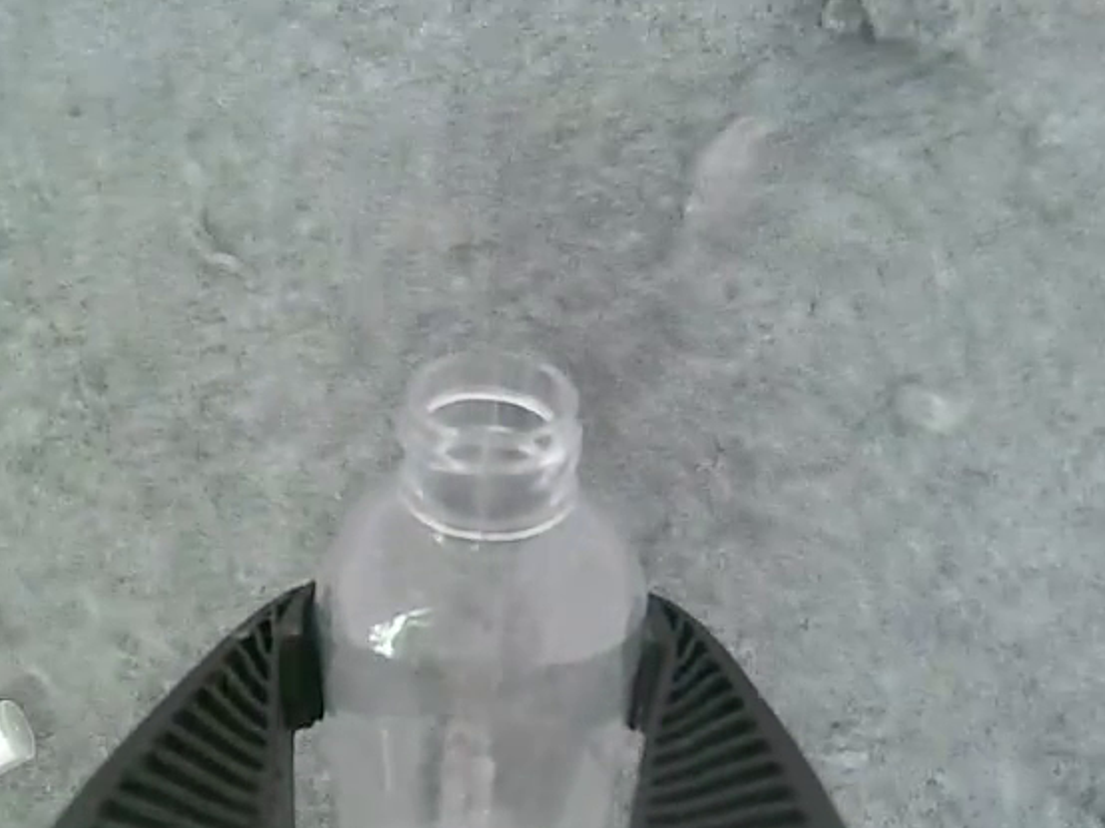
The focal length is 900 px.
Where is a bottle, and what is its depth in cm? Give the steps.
Location: (427, 689)
Edges: (324, 653), (635, 653)
Size in the image = 635 − 324 = 311 px
Physical size ≈ 4.3 cm
Distance from the camera = focal length × physical size ÷ size in the image = 900 × 4.3 ÷ 311 = 12.4 cm
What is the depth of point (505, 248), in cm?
29.9
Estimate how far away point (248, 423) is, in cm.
27.7
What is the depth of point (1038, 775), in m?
0.26
